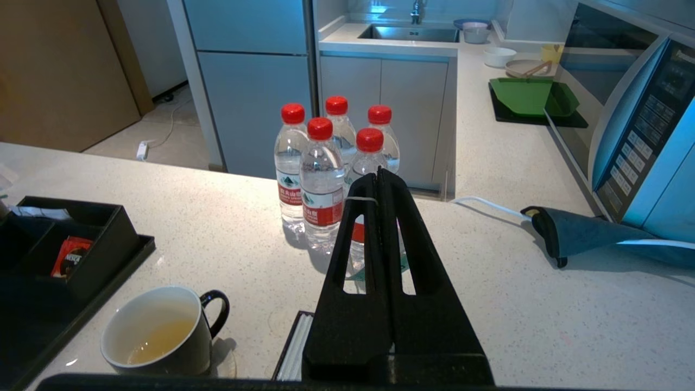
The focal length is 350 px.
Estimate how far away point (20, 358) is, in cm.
40.7
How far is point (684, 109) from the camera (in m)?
0.393
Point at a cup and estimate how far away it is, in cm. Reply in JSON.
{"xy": [158, 335], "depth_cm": 37.3}
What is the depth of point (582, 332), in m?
0.415
